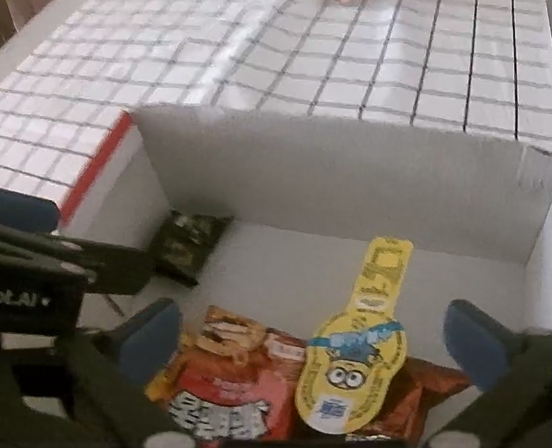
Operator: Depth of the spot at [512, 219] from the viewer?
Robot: 27.0 cm, roughly.
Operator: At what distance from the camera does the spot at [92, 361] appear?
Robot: Around 8.1 cm.
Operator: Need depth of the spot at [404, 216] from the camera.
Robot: Roughly 30.2 cm.
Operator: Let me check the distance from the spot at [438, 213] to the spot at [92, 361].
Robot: Looks like 24.9 cm.
